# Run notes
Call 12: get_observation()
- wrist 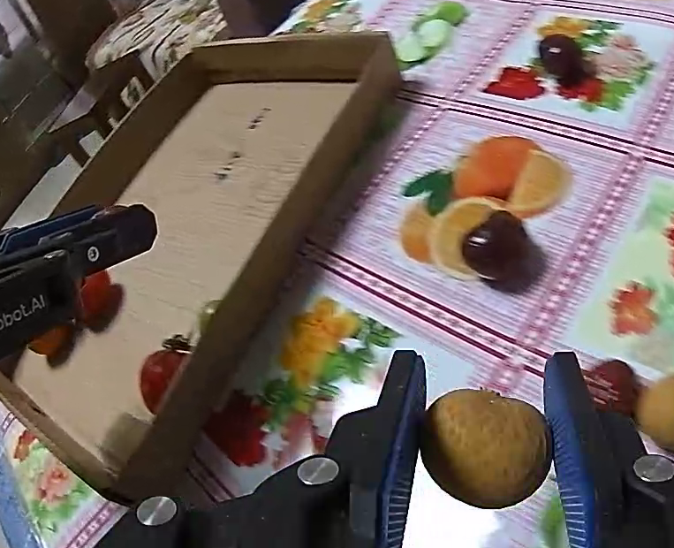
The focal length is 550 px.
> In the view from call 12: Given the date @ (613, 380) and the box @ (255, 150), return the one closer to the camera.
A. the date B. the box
A.
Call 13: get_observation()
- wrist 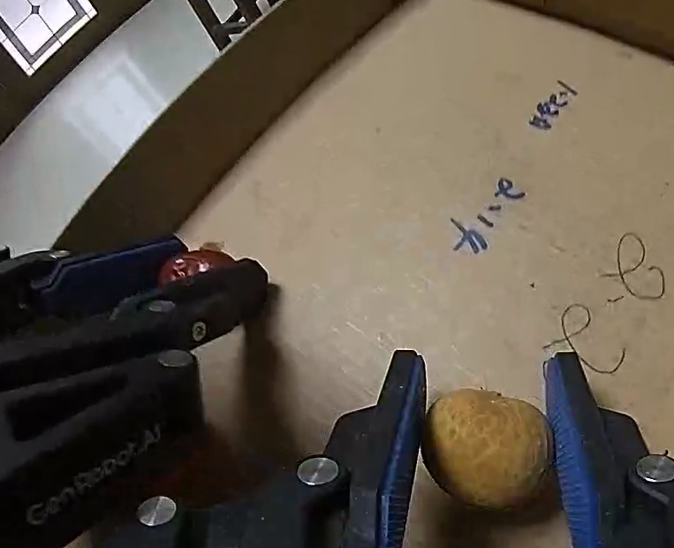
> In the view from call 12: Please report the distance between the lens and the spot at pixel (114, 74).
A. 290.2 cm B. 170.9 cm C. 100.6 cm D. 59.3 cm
B.
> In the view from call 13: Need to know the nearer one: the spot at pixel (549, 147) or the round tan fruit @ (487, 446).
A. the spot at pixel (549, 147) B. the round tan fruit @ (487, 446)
B.
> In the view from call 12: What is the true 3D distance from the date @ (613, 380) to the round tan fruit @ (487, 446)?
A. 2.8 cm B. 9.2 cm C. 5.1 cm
B.
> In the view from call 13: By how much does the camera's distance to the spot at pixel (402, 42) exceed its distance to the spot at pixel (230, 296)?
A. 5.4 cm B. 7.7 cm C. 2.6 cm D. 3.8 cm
A.
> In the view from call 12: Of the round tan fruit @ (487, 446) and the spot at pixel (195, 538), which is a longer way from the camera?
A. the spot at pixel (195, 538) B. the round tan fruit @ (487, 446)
B.
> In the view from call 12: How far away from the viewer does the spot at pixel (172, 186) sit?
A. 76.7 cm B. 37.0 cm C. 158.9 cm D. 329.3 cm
B.
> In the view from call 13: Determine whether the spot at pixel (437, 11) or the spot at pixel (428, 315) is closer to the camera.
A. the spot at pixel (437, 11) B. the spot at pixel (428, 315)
B.
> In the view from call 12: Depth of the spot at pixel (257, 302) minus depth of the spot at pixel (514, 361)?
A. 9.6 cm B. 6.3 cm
B.
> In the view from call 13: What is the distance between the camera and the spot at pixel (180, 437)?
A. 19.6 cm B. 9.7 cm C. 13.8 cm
B.
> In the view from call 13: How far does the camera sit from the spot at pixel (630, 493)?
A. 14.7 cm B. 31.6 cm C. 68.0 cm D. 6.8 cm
D.
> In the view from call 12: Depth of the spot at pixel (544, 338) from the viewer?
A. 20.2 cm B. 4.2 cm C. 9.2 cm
A.
